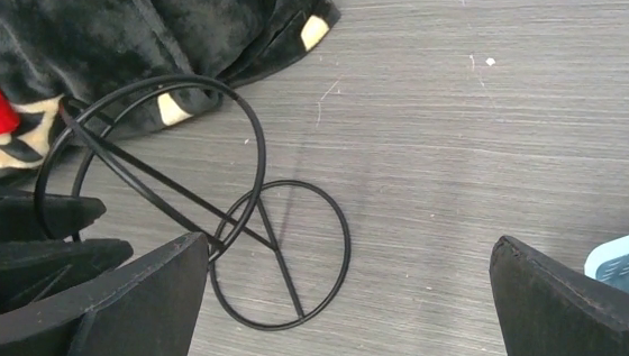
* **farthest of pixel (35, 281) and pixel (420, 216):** pixel (420, 216)
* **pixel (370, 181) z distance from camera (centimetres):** 46.0
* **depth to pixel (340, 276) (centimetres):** 43.3
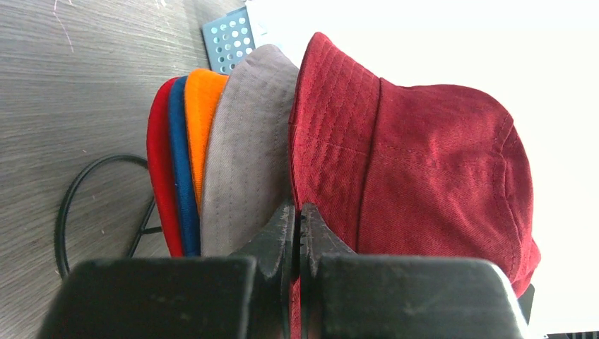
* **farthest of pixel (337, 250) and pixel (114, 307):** pixel (337, 250)
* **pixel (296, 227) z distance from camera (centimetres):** 11.4
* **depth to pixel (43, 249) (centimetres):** 18.8
